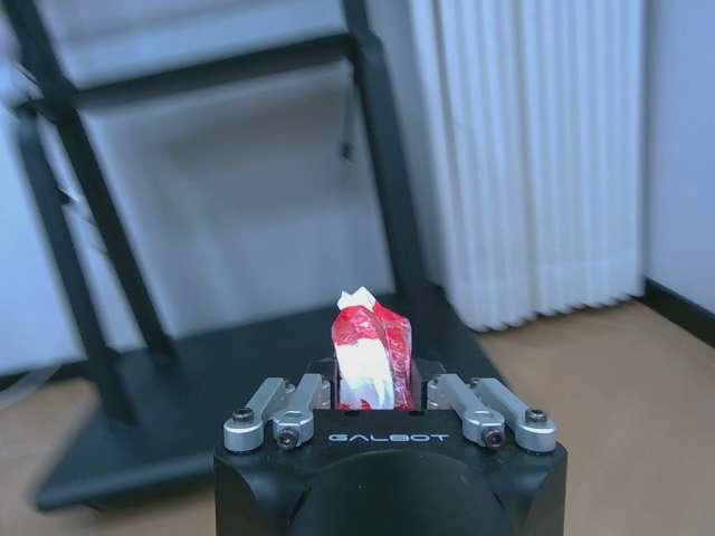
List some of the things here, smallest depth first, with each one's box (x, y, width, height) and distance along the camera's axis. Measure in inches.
black metal rack: [3, 0, 495, 510], 27.6 in
white curtain: [411, 0, 233, 329], 29.8 in

